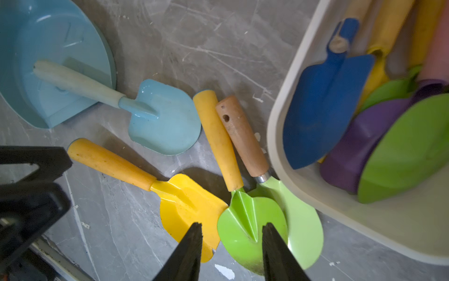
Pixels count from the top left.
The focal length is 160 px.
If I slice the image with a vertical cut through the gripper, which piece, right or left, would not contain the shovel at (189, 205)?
right
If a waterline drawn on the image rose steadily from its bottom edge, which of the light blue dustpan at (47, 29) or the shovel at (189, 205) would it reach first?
the shovel
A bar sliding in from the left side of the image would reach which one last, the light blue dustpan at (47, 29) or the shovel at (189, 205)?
the shovel
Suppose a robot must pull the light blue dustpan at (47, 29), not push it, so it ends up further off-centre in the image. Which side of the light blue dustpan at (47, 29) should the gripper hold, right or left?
left
